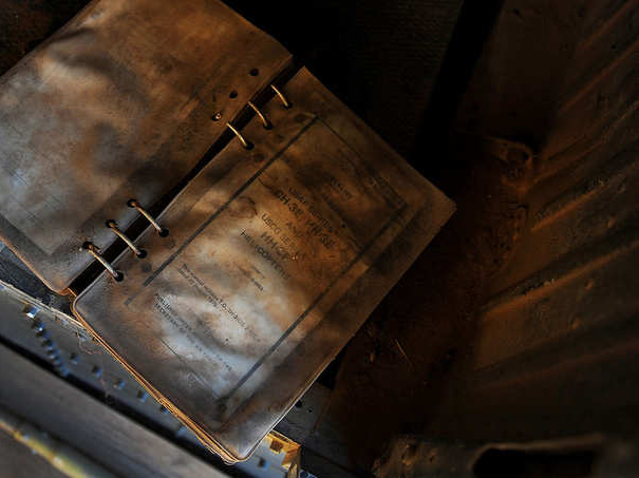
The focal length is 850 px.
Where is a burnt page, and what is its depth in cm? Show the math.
Position in the image: (264, 267)
Edge pixels: (156, 394), (378, 140)
Span in pixels = √((378 - 156)² + (394 - 140)²) = 337 px
Actual span ≈ 20.5 cm
Depth = focal length · actual span / span in pixels = 850 · 20.5 / 337 = 51.7 cm
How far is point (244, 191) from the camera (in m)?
0.53
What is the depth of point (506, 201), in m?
0.64
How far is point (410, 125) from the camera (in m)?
0.64
